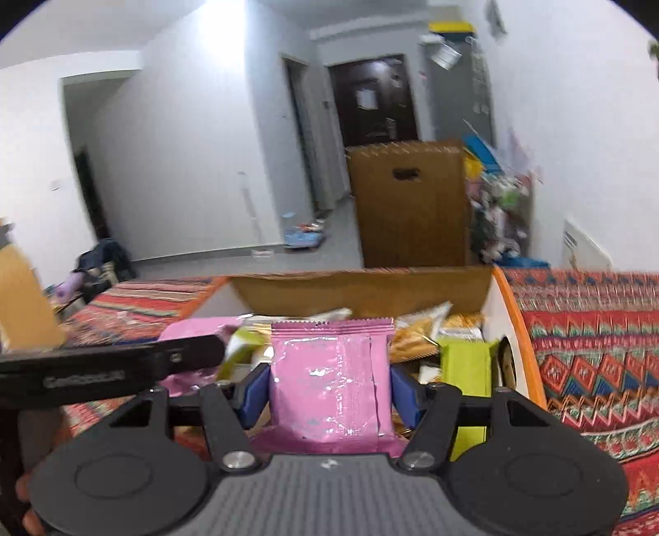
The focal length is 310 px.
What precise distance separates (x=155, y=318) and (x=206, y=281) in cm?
13.6

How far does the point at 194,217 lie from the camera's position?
9.482ft

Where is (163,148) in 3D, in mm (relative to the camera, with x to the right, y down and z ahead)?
(-1746, -1546, 2557)

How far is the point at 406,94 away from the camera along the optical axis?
346.5 cm

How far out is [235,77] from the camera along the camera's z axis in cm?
202.6

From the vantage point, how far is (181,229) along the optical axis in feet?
9.938

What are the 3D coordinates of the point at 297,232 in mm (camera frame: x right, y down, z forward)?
(-320, -605, 2804)

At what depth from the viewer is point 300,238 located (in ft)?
8.899

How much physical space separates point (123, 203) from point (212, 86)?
78.59 inches

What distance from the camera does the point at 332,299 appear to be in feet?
1.118

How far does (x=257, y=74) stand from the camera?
7.058 ft

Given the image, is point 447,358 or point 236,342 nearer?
point 447,358

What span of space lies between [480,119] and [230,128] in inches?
84.90

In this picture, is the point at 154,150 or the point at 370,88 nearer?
the point at 154,150

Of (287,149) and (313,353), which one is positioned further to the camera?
(287,149)

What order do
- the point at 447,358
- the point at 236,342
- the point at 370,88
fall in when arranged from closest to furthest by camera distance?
1. the point at 447,358
2. the point at 236,342
3. the point at 370,88

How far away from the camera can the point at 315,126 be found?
340.9 cm

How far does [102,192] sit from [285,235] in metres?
2.877

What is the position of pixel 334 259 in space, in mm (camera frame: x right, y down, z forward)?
(25, -303, 2454)

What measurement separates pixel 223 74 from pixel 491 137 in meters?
2.385

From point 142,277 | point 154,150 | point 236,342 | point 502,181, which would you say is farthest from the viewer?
point 142,277

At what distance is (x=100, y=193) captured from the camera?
3.159 meters

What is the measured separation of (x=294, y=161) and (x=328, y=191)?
3.185 ft
